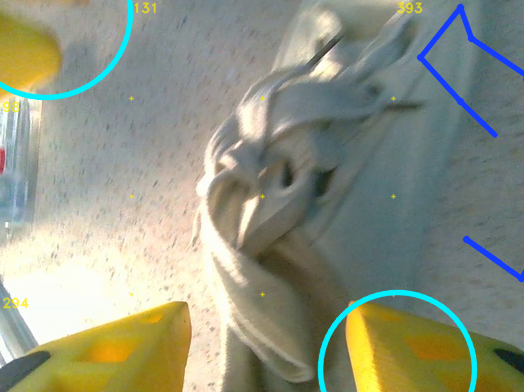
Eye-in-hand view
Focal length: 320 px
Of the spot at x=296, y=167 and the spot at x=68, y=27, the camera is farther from the spot at x=68, y=27.
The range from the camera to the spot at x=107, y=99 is two hundred sixty-nine millimetres.
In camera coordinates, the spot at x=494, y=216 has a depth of one hundred fifty-three millimetres.
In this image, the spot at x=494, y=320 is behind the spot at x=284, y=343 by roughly forty-three millimetres.
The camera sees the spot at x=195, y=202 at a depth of two hundred twenty-four millimetres.
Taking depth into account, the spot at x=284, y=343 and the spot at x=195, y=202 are one hundred thirty-seven millimetres apart.
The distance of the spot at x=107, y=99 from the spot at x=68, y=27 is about ninety-seven millimetres.
